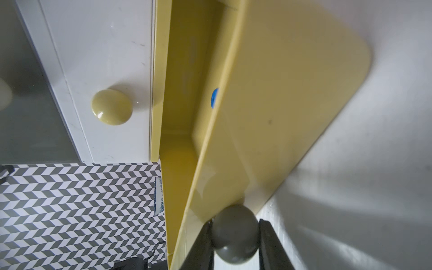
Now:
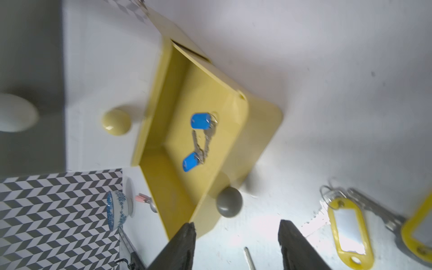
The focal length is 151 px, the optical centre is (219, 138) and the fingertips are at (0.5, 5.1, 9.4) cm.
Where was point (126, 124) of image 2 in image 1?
[123, 111]
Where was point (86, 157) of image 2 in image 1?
[95, 149]
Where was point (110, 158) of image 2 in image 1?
[122, 151]
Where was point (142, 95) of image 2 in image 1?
[142, 68]
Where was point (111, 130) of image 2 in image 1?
[102, 118]
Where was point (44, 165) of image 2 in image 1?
[46, 155]
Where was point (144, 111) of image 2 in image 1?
[151, 93]
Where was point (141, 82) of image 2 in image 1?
[136, 47]
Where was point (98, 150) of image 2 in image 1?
[105, 141]
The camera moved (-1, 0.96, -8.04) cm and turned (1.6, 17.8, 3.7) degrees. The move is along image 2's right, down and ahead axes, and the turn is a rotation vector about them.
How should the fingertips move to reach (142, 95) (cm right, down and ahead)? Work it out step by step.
Match in image 1: (142, 68)
Lens distortion: small
With the camera's turn undone = (142, 68) rotated by (-1.6, -17.8, -3.7) degrees = (65, 64)
Parallax in x = 65 − 142 = -77 px
Pixels from centre = 65 − 219 = -154 px
Depth = (focal length × move right − pixels from centre × move ahead) ÷ parallax = (151 × (-1) − (-154) × (-8.04)) ÷ (-77) = (-151 − 1238.16) ÷ (-77) = -1389.16 ÷ (-77) = 18.0 cm
Right of the camera ≈ -9.1 cm
Down from the camera ≈ -4.8 cm
From the fingertips = (right, down, depth) − fingertips = (-9.1, -4.8, 18.0) − (0.5, 5.1, 9.4) = (-9.6, -9.9, 8.6) cm
Between the fingers? no
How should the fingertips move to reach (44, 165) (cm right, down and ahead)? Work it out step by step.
Match in image 1: (46, 155)
Lens distortion: small
With the camera's turn undone = (46, 155) rotated by (-1.6, -17.8, -3.7) degrees = (-130, 193)
Parallax in x = -130 − 44 = -174 px
Pixels from centre = -130 − 219 = -349 px
Depth = (focal length × move right − pixels from centre × move ahead) ÷ parallax = (151 × (-1) − (-349) × (-8.04)) ÷ (-174) = (-151 − 2805.96) ÷ (-174) = -2956.96 ÷ (-174) = 17.0 cm
Right of the camera = (x − centre x) × depth ÷ focal length = (44 − 219) × 17.0 ÷ 151 = -19.7 cm
Down from the camera = (y − centre y) × depth ÷ focal length = (165 − 138) × 17.0 ÷ 151 = 3.0 cm
From the fingertips = (right, down, depth) − fingertips = (-19.7, 3.0, 17.0) − (0.5, 5.1, 9.4) = (-20.2, -2.1, 7.6) cm
Between the fingers? no
